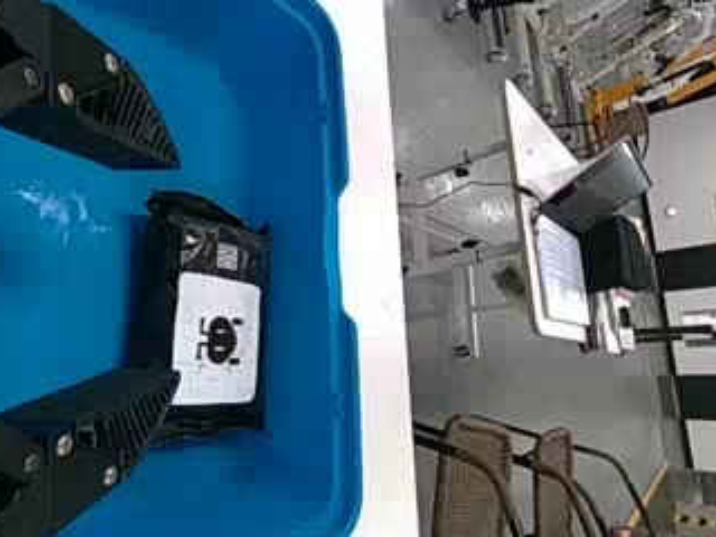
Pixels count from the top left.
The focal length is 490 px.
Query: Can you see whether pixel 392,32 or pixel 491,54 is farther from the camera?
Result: pixel 491,54
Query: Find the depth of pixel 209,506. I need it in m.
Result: 0.24
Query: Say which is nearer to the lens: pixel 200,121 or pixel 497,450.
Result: pixel 200,121
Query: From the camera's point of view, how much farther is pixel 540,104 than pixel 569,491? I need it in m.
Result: 2.75
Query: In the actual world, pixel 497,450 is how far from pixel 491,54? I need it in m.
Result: 2.73
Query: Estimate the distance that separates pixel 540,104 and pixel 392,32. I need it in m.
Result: 2.33
